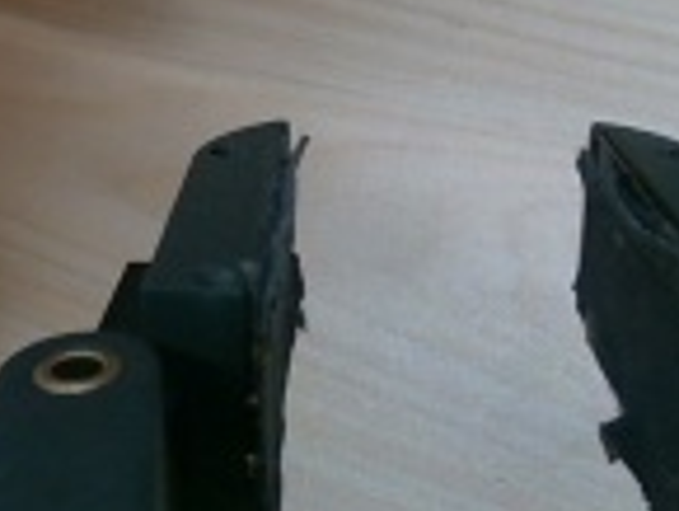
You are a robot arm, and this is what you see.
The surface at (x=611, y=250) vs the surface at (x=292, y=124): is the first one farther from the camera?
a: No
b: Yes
a
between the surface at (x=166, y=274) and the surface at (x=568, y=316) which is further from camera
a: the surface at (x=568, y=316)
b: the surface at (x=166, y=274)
a
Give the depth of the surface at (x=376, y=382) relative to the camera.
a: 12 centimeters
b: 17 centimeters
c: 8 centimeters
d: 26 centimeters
b
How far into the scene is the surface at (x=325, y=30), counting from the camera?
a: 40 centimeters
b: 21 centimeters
b
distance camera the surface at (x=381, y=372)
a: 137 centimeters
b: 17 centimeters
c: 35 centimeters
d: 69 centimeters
b
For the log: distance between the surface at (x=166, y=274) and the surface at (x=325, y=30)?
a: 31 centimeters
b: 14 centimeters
b
